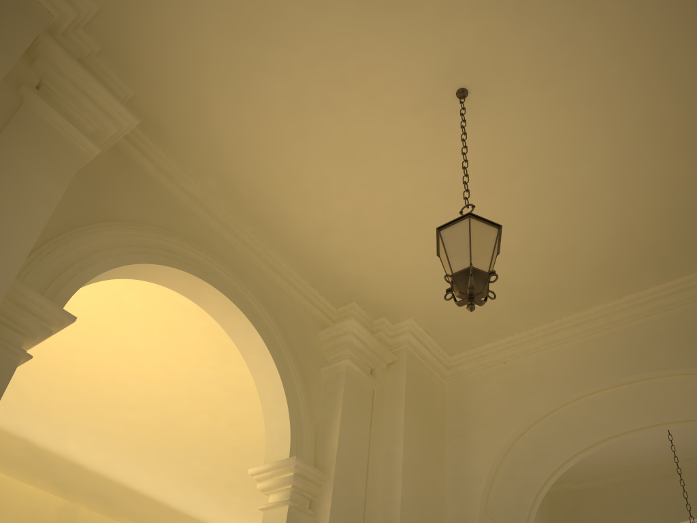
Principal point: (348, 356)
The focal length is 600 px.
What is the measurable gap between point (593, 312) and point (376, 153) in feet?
11.2

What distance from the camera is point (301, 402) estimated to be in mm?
6725

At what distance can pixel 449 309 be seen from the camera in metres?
7.60

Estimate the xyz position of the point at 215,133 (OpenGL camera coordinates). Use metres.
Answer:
(-1.30, 2.18, -5.83)

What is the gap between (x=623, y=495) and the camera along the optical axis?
10.6 metres

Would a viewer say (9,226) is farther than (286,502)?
No

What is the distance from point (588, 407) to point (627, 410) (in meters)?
0.50

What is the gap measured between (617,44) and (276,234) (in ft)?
12.4

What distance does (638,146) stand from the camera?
18.2 feet

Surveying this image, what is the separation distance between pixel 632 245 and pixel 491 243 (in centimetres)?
335

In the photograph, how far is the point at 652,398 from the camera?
279 inches

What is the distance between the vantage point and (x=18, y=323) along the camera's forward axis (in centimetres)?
426

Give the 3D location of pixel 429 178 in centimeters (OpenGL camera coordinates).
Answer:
(82, 180, -603)

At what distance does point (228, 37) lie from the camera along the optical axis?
16.6 ft

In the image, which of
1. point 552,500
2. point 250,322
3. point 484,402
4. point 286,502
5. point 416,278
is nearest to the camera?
point 286,502

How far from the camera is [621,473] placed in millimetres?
10694

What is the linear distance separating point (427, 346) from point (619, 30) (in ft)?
14.0

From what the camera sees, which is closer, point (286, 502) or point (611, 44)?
point (611, 44)

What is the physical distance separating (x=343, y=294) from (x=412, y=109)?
2.65 m

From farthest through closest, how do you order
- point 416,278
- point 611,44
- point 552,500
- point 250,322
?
point 552,500 → point 416,278 → point 250,322 → point 611,44

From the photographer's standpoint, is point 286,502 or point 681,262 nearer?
point 286,502

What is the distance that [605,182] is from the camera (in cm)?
588

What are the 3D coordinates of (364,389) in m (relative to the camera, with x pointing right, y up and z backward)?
(0.20, -0.41, -7.34)
